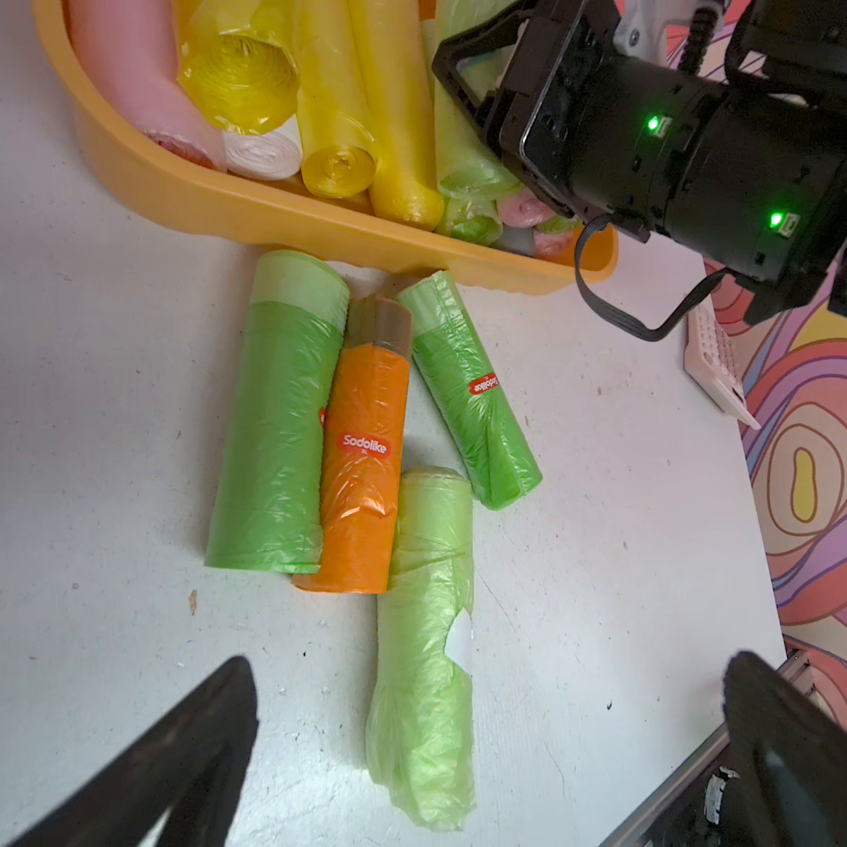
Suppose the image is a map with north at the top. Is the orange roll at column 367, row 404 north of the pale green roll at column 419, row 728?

Yes

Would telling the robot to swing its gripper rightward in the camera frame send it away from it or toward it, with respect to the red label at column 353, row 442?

Away from it

